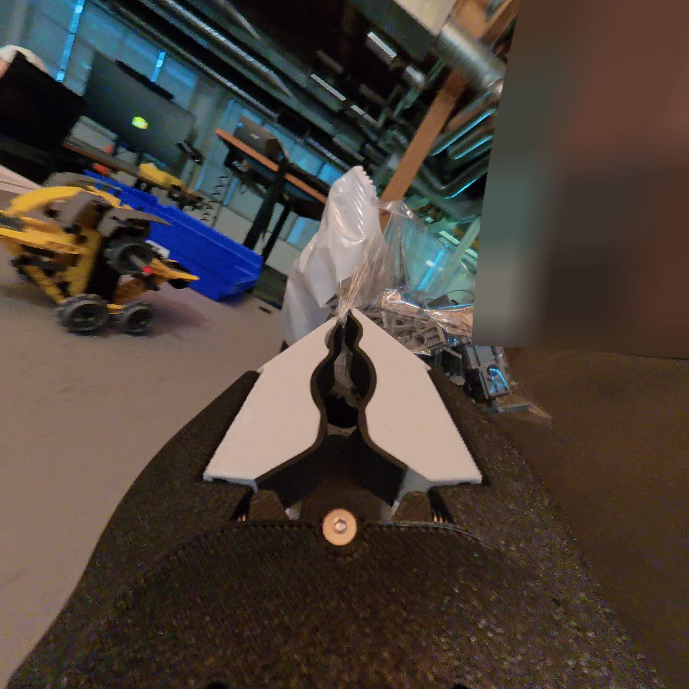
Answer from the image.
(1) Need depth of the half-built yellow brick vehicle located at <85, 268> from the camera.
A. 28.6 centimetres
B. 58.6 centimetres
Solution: A
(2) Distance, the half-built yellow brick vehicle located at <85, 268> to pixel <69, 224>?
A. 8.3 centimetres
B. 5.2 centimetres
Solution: B
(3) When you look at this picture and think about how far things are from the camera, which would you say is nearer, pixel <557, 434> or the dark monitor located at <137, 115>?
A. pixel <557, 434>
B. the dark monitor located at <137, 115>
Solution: A
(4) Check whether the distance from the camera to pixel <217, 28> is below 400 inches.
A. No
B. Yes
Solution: B
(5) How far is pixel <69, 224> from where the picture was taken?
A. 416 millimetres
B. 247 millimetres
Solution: B
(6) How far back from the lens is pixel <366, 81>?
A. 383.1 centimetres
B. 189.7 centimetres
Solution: A
